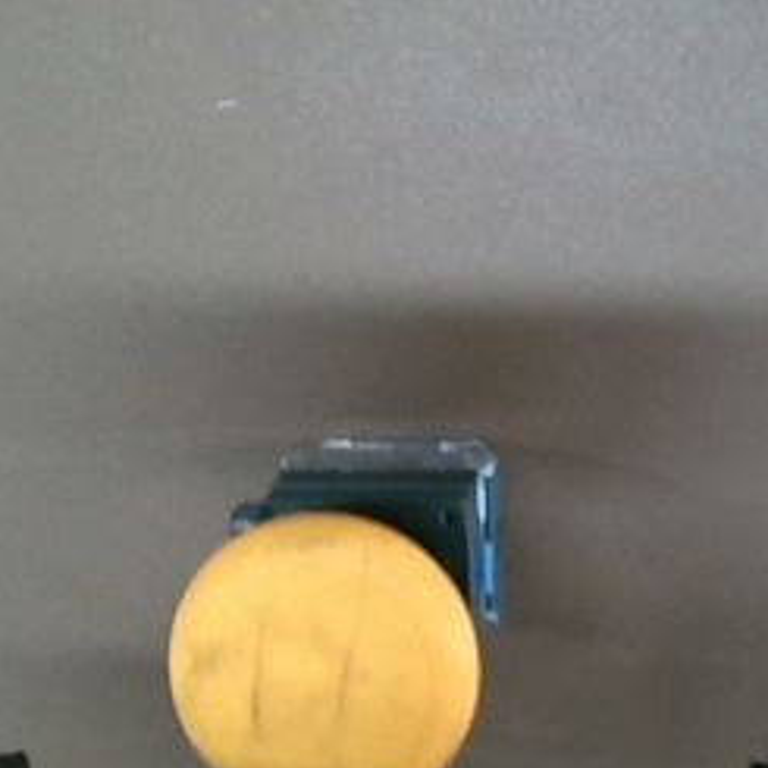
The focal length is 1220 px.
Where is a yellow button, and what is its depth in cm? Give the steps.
Position in the image: (324, 653)
Edge pixels: (170, 666), (478, 666)
Span in pixels = 478 - 170 = 308 px
Actual span ≈ 3.8 cm
Depth = focal length × actual span / span in pixels = 1220 × 3.8 / 308 = 15.1 cm
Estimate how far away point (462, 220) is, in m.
0.218
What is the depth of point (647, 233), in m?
0.216
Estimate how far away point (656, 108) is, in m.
0.213
